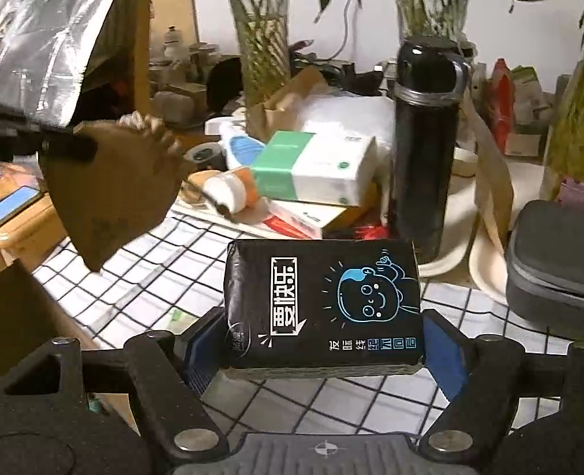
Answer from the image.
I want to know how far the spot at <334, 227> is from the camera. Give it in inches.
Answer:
19.9 in.
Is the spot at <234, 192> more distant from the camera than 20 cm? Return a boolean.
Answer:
True
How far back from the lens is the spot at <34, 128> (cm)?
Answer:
22.3 cm.
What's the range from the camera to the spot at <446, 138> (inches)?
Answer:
15.1 in.
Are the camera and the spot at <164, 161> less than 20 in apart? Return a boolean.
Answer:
True
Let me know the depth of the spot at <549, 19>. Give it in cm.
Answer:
75.8 cm.
